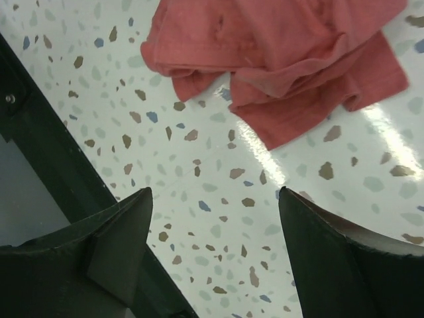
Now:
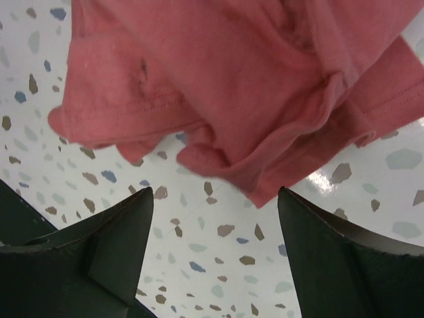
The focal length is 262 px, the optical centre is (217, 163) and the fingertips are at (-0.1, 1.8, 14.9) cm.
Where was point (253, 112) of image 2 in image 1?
[291, 48]
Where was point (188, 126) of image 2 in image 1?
[238, 69]
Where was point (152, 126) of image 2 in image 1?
[216, 61]
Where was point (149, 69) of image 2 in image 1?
[224, 23]
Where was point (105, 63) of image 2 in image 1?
[194, 14]
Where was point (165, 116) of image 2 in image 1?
[226, 57]
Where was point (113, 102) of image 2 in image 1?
[194, 40]
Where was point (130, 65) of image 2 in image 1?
[212, 18]
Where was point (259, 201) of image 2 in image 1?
[270, 146]
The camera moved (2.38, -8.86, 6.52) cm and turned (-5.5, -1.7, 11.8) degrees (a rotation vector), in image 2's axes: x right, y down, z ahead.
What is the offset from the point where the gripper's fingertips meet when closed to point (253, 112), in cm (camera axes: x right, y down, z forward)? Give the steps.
In image 1: (291, 48)
Lens distortion: small
Corrected for the turn = (291, 48) rotated by (5.5, 1.7, -11.8) degrees = (274, 1)
Parallax in y = 1 - 112 = -111 px
Pixels from centre = 1 - 163 = -162 px
Depth = (focal length × move down - pixels from centre × move ahead) / parallax = (262 × (-8.86) - (-162) × 6.52) / (-111) = (-2321.32 - (-1056.24)) / (-111) = -1265.08 / (-111) = 11.4 cm
Right of the camera = (x - centre x) × depth / focal length = (253 - 217) × 11.4 / 262 = 1.6 cm
Down from the camera = (y - centre y) × depth / focal length = (112 - 163) × 11.4 / 262 = -2.2 cm
From the fingertips = (right, down, depth) - fingertips = (1.6, -2.2, 11.4) - (-0.1, 1.8, 14.9) = (1.7, -4.0, -3.5) cm
Between the fingers? no
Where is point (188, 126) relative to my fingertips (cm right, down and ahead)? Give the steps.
In image 1: (238, 69)
Lens distortion: small
Corrected for the turn = (238, 69) rotated by (5.5, 1.7, -11.8) degrees = (224, 36)
Parallax in y = 36 - 126 = -90 px
Pixels from centre = 36 - 163 = -127 px
Depth = (focal length × move down - pixels from centre × move ahead) / parallax = (262 × (-8.86) - (-127) × 6.52) / (-90) = (-2321.32 - (-828.04)) / (-90) = -1493.28 / (-90) = 16.6 cm
Right of the camera = (x - centre x) × depth / focal length = (188 - 217) × 16.6 / 262 = -1.8 cm
Down from the camera = (y - centre y) × depth / focal length = (126 - 163) × 16.6 / 262 = -2.3 cm
From the fingertips = (right, down, depth) - fingertips = (-1.8, -2.3, 16.6) - (-0.1, 1.8, 14.9) = (-1.7, -4.1, 1.7) cm
Between the fingers? no
